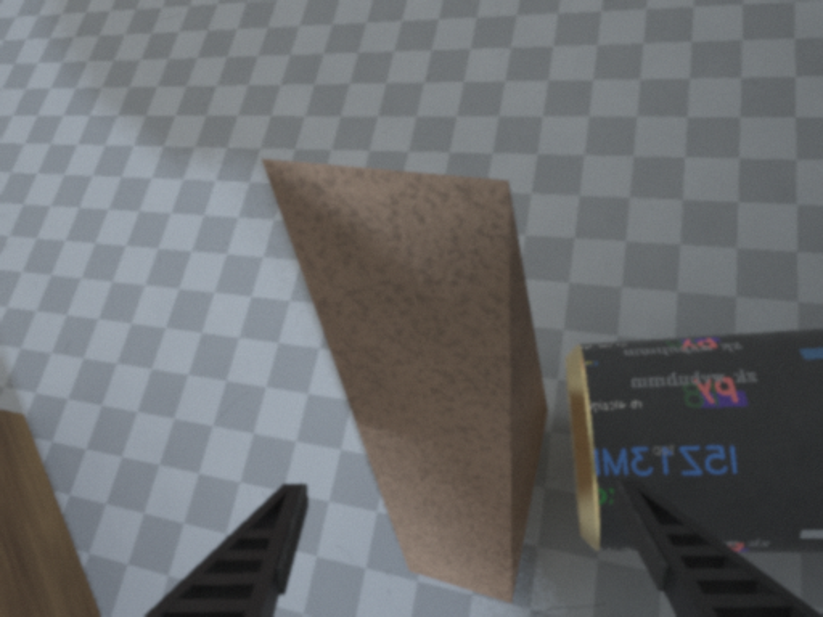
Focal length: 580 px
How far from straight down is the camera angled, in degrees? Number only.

25

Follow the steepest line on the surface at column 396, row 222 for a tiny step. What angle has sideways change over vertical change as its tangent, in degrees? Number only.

23

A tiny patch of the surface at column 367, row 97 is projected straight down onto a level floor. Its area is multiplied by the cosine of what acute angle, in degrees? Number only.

0

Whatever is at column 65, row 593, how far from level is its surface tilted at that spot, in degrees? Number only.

90

